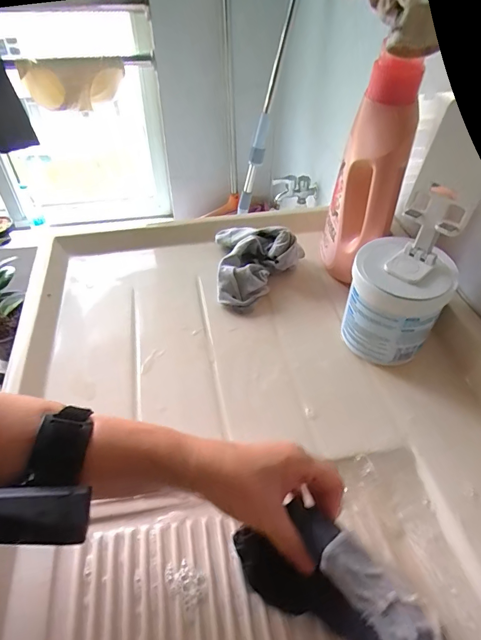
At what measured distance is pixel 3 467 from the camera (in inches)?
11.09

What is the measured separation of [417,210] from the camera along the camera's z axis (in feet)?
1.38

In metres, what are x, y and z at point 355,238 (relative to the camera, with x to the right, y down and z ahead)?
(0.156, -0.110, 0.538)

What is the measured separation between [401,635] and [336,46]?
1.24 m

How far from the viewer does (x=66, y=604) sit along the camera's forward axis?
0.33m

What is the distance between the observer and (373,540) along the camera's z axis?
15.14 inches

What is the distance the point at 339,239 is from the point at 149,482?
416 mm

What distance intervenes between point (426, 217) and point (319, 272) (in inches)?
9.45

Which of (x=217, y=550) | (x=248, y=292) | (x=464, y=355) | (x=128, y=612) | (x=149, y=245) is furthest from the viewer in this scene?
(x=149, y=245)

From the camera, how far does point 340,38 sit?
104.3 centimetres

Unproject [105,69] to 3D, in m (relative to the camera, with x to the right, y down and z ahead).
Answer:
(-0.377, -0.701, 1.109)

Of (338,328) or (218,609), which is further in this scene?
(338,328)

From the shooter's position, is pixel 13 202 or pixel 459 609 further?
pixel 13 202

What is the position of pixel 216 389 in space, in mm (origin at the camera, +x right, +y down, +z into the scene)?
(-30, 86, 495)

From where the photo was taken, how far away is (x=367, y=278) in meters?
0.45

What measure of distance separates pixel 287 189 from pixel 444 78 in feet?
1.69

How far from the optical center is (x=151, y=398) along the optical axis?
0.48m

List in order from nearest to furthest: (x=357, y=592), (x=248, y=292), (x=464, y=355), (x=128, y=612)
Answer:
(x=357, y=592), (x=128, y=612), (x=464, y=355), (x=248, y=292)

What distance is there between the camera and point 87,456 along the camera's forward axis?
29.7 cm

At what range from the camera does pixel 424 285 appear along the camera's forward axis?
42.9 centimetres

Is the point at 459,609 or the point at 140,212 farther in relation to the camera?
the point at 140,212

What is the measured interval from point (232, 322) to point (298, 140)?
1042mm

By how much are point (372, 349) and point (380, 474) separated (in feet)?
0.48
